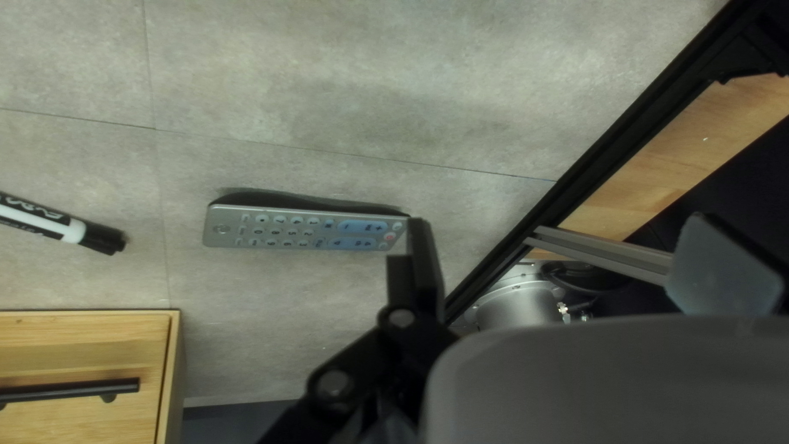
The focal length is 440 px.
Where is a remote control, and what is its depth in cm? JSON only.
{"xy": [256, 219], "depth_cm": 30.3}
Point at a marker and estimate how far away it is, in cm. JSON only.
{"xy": [26, 216], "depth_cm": 28.3}
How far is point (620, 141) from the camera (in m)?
0.320
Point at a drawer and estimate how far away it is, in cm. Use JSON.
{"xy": [64, 347], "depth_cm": 38.9}
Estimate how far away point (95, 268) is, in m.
0.366
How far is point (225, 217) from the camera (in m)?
0.294
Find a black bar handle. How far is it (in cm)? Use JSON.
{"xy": [108, 387], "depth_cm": 35.9}
